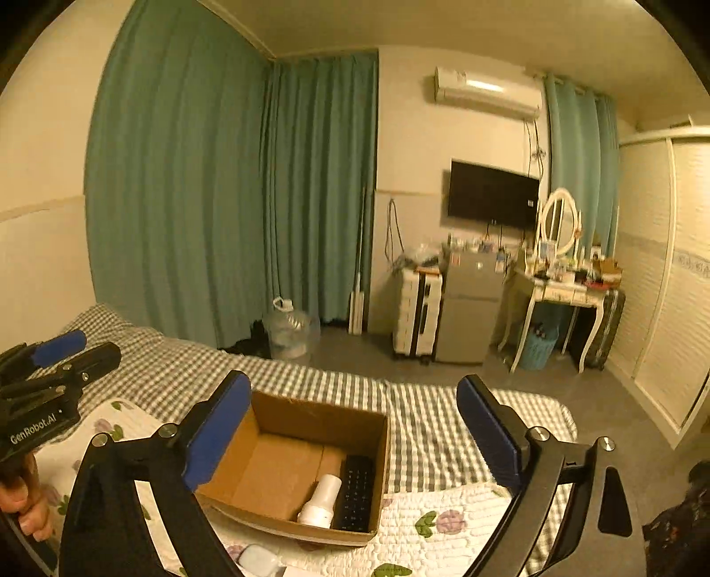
1. the depth at the open cardboard box near (x=266, y=469)?
Approximately 0.36 m
2. Judging from the image, how far is the white bottle near (x=321, y=499) from the point at (x=506, y=120)?
Approximately 2.41 m
3. From the camera's point of view, is the black remote control near (x=355, y=493) more than 0.7 m away? (Y/N)
N
4. Quick one: depth of the point at (x=333, y=486)?
Approximately 0.32 m
5. Give me the difference in range between the point at (x=279, y=145) and the white bottle near (x=321, y=499), the first being farther.
Approximately 1.64 m
